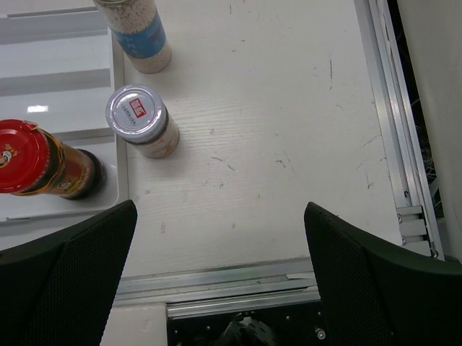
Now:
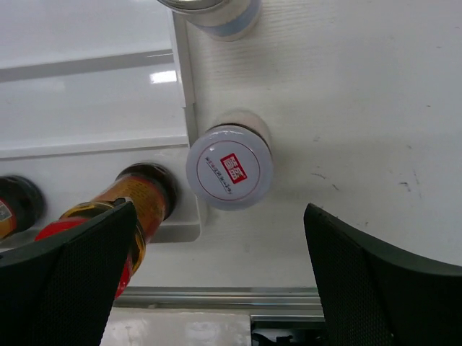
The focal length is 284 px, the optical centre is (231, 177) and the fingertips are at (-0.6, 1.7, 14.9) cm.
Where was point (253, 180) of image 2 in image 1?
[150, 115]
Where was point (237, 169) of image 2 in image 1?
[140, 108]
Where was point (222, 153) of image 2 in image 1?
[130, 98]
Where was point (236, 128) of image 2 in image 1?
[141, 86]
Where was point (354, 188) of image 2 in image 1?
[244, 167]
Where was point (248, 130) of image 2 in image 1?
[149, 88]
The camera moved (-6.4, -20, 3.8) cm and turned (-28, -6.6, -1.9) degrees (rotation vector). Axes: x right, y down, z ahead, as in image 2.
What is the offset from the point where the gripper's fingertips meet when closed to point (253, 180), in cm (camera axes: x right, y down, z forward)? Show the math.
Same point in image 1: (150, 115)
Lens distortion: small
With the camera's turn undone = (150, 115) rotated by (28, 6.6, 1.9) degrees = (173, -62)
Parallax in y = -62 - 180 = -242 px
Pixels from centre = -62 - 177 = -239 px
Depth = (focal length · move down - pixels from centre · move ahead) / parallax = (284 · (-20) - (-239) · 3.8) / (-242) = (-5680 - (-908.2)) / (-242) = -4771.8 / (-242) = 19.7 cm
Right of the camera = (x - centre x) · depth / focal length = (253 - 231) · 19.7 / 284 = 1.5 cm
Down from the camera = (y - centre y) · depth / focal length = (180 - 177) · 19.7 / 284 = 0.2 cm
Offset = (right, down, depth) - fingertips = (1.5, 0.2, 19.7) - (-0.6, 1.7, 14.9) = (2.1, -1.5, 4.8) cm
Would closing now pinch that exact spot? no
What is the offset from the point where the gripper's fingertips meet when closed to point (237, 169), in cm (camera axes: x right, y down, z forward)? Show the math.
Same point in image 1: (140, 108)
Lens distortion: small
With the camera's turn undone = (140, 108) rotated by (28, 6.6, 1.9) degrees = (160, -73)
Parallax in y = -73 - 169 = -242 px
Pixels from centre = -73 - 177 = -250 px
Depth = (focal length · move down - pixels from centre · move ahead) / parallax = (284 · (-20) - (-250) · 3.8) / (-242) = (-5680 - (-950)) / (-242) = -4730 / (-242) = 19.5 cm
Right of the camera = (x - centre x) · depth / focal length = (237 - 231) · 19.5 / 284 = 0.4 cm
Down from the camera = (y - centre y) · depth / focal length = (169 - 177) · 19.5 / 284 = -0.5 cm
Offset = (right, down, depth) - fingertips = (0.4, -0.5, 19.5) - (-0.6, 1.7, 14.9) = (1.0, -2.2, 4.6) cm
Would closing now pinch that exact spot? no
